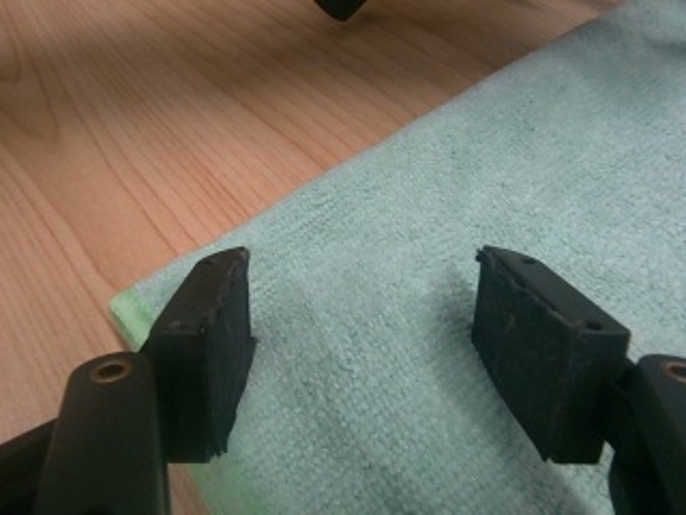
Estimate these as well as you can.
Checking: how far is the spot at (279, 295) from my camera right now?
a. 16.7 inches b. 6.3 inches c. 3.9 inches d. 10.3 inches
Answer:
c
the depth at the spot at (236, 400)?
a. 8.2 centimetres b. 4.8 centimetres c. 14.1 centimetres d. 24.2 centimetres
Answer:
a
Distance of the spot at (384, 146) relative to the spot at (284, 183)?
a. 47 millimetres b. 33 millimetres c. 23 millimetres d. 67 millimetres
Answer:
b
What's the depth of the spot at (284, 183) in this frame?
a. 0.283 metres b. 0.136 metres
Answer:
b
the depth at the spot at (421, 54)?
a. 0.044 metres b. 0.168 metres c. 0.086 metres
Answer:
b
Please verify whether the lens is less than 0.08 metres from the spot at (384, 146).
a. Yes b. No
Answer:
b
